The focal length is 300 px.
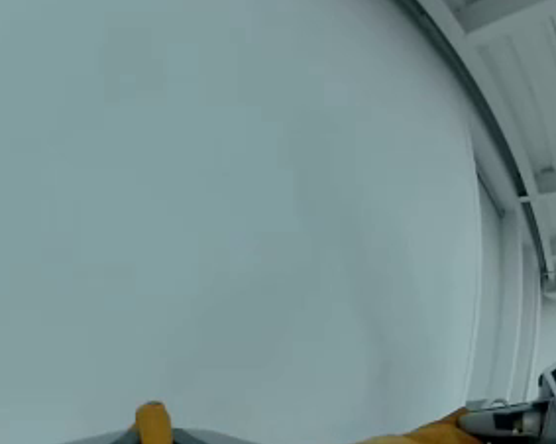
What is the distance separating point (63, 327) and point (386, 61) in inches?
50.27

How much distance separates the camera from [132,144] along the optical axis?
41.2 centimetres

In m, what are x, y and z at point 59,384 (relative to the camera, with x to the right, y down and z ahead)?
(-0.264, 0.200, 0.263)

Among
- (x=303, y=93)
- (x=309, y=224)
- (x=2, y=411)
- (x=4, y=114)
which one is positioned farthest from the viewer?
(x=303, y=93)

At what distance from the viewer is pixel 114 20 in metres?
0.444

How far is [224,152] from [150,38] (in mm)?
251

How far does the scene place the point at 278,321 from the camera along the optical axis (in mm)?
519

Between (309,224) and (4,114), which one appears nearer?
(4,114)

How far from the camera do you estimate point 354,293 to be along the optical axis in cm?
67.9

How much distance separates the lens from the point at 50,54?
14.01 inches

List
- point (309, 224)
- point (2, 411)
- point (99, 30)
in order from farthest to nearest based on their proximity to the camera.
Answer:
point (309, 224)
point (99, 30)
point (2, 411)

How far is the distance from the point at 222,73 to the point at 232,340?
49.3cm

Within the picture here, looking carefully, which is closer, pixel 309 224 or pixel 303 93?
pixel 309 224

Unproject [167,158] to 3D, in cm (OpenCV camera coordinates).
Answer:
(-16.4, -10.5, 44.5)

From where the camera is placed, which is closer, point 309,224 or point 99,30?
point 99,30

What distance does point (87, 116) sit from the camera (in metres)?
0.374

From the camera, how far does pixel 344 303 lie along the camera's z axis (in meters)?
0.651

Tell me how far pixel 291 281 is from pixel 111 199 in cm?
34.8

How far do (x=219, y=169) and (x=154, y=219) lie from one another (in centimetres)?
14.9

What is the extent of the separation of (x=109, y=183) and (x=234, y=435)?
454 millimetres

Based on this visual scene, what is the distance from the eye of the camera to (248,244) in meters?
0.509

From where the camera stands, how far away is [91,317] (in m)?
0.314

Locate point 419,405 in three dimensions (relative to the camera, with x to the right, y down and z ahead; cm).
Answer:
(49.2, 54.4, 86.1)
